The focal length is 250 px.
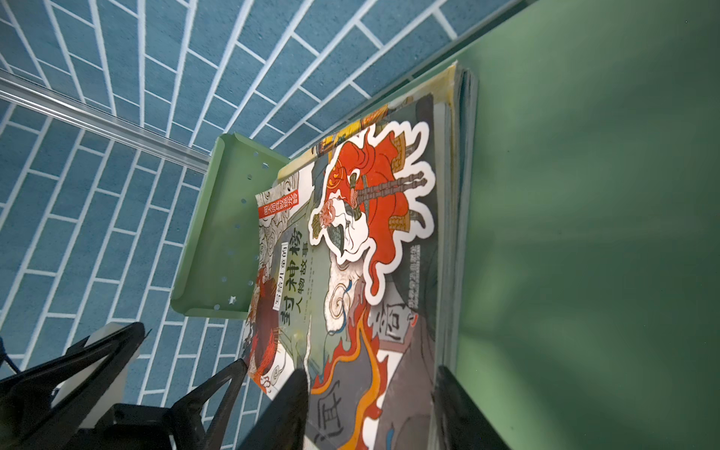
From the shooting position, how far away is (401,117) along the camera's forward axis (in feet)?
0.473

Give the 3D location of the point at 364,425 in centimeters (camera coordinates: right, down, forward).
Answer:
(0.0, 8.6, 12.2)

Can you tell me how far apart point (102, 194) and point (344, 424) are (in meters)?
0.638

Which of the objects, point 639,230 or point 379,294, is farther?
point 379,294

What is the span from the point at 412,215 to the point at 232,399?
212mm

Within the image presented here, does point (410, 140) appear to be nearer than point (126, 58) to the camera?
Yes

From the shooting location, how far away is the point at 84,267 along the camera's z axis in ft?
1.531

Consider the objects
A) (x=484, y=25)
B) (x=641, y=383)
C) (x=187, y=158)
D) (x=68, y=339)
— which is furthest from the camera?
(x=187, y=158)

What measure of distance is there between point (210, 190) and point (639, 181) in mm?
335

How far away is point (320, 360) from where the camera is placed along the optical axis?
15.7 centimetres

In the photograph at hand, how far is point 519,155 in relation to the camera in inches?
4.51

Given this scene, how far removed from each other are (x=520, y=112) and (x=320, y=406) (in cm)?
18.1

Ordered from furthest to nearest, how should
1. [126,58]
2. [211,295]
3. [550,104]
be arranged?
[126,58]
[211,295]
[550,104]

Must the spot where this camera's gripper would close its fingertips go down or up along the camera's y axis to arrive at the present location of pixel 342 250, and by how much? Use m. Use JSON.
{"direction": "up", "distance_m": 0.041}

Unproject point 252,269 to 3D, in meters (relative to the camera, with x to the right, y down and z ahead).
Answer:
(-0.143, 0.041, 0.320)

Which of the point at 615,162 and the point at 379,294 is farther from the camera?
the point at 379,294

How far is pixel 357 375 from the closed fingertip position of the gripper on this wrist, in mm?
41

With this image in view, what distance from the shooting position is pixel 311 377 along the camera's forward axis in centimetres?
15.9

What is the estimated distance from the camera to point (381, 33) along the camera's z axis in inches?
10.29

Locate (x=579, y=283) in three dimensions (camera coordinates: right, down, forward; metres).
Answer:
(0.076, 0.016, 0.090)

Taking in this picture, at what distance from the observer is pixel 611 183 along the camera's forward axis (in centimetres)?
9.0

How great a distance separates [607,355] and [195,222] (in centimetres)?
33.0

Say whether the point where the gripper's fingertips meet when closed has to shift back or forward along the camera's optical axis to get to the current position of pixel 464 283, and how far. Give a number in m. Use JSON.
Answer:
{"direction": "forward", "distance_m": 0.024}

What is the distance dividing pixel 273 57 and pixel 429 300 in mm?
333

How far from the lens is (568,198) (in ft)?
0.322

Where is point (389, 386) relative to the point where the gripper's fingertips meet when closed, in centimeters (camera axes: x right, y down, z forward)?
(1.2, 1.4, 2.1)

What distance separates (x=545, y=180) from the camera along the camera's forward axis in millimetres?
105
